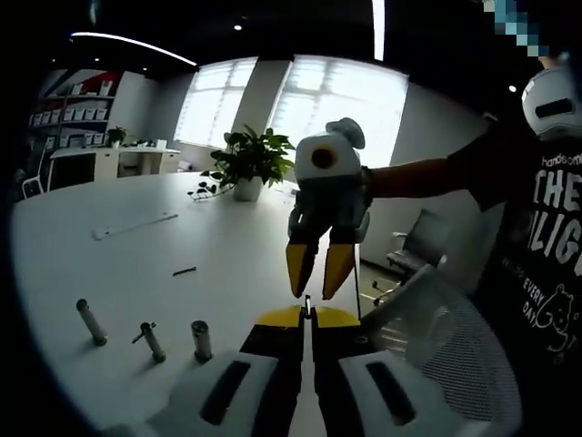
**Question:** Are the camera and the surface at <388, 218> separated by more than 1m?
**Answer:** yes

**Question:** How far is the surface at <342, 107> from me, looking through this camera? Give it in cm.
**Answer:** ~225.8cm

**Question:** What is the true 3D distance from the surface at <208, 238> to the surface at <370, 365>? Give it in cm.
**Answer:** ~48.7cm

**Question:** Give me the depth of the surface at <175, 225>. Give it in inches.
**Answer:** ~18.0in

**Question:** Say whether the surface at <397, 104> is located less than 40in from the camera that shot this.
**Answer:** no

